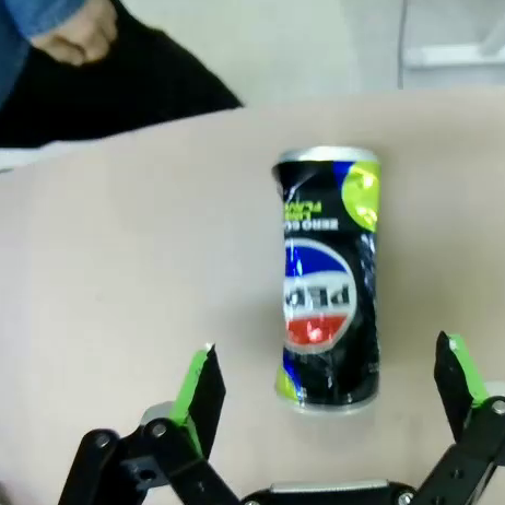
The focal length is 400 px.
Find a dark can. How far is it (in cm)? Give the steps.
Pixel: (329, 279)
Opposite edges: (327, 147), (327, 409)
Size in pixels = 409 − 147 = 262 px
Real size ≈ 10.9 cm
Depth = focal length × real size / size in pixels = 400 × 10.9 / 262 = 16.6 cm
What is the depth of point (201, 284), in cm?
21.8
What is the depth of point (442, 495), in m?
0.068
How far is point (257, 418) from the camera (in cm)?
22.4
